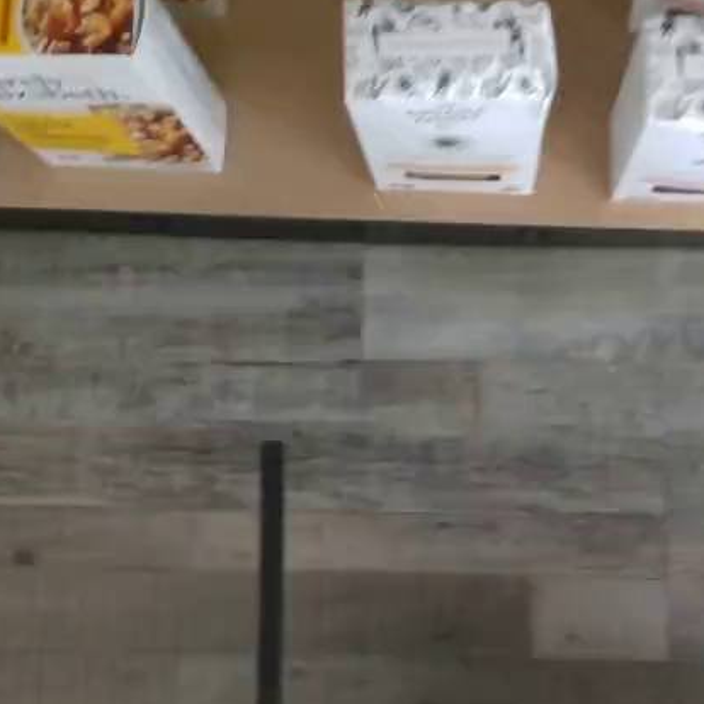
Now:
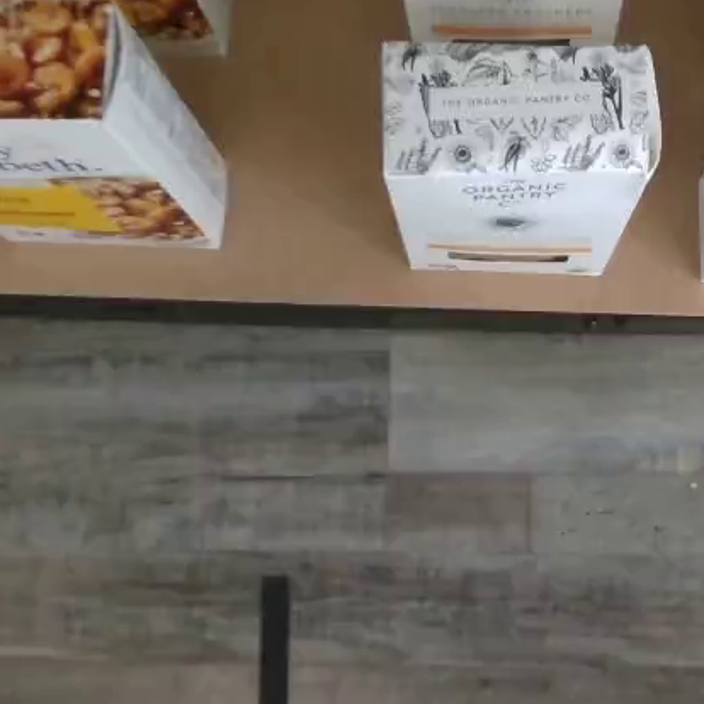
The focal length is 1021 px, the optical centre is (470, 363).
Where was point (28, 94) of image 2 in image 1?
[76, 36]
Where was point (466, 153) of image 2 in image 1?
[407, 83]
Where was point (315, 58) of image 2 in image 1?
[299, 15]
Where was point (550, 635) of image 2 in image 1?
[493, 488]
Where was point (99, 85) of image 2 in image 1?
[129, 29]
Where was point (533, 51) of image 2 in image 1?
[457, 5]
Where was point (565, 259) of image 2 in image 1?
[498, 178]
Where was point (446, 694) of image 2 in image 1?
[409, 535]
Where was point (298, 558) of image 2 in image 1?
[290, 427]
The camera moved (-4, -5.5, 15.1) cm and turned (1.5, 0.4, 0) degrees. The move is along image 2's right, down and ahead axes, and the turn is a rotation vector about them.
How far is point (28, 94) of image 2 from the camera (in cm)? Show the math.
In image 1: (76, 36)
Lens distortion: small
Corrected for the turn = (76, 36) rotated by (-1.5, -0.4, 0) degrees = (71, 64)
Parallax in x = 71 - 28 = 43 px
Pixels from centre = 71 - 470 = -399 px
Depth = (focal length * move right - pixels from centre * move ahead) / parallax = (1021 * (-4) - (-399) * 15.1) / 43 = (-4084 - (-6024.9)) / 43 = 1940.9 / 43 = 45.1 cm
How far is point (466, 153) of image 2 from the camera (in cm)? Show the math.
In image 1: (407, 83)
Lens distortion: small
Corrected for the turn = (407, 83) rotated by (-1.5, -0.4, 0) degrees = (400, 111)
Parallax in x = 400 - 466 = -66 px
Pixels from centre = 400 - 470 = -70 px
Depth = (focal length * move right - pixels from centre * move ahead) / parallax = (1021 * (-4) - (-70) * 15.1) / (-66) = (-4084 - (-1057)) / (-66) = -3027 / (-66) = 45.9 cm
